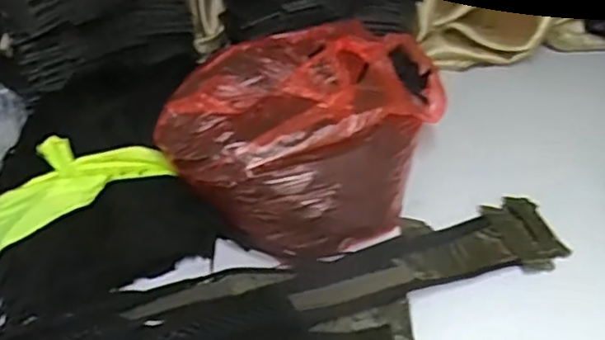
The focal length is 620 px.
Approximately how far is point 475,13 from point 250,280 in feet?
1.979

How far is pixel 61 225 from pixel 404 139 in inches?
14.27

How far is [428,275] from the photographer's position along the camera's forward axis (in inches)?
24.14

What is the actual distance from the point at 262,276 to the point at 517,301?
0.254 metres

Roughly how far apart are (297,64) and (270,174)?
0.144m

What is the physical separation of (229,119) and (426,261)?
0.811 ft

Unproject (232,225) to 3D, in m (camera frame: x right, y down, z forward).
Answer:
(-0.075, 0.060, 0.659)

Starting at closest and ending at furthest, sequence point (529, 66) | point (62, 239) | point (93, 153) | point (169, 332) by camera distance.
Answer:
point (169, 332), point (62, 239), point (93, 153), point (529, 66)

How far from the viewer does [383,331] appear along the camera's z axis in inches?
21.78

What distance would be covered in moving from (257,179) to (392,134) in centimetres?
15.2

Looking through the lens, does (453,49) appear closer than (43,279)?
No

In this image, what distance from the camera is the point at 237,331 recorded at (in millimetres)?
562

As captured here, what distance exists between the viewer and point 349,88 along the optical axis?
66.4 cm

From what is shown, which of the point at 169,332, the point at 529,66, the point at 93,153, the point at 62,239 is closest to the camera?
the point at 169,332

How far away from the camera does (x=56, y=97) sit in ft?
2.602

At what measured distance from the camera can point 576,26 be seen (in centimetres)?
103.8

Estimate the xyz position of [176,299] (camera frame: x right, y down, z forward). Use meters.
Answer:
(-0.121, 0.125, 0.592)

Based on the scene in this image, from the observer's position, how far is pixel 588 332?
1.892ft

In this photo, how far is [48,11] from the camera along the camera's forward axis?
0.728 meters

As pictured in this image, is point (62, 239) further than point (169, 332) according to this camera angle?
Yes

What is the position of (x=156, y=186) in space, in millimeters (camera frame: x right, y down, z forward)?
(-159, 18, 671)

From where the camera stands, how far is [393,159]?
0.654 metres

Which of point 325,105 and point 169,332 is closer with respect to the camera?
point 169,332
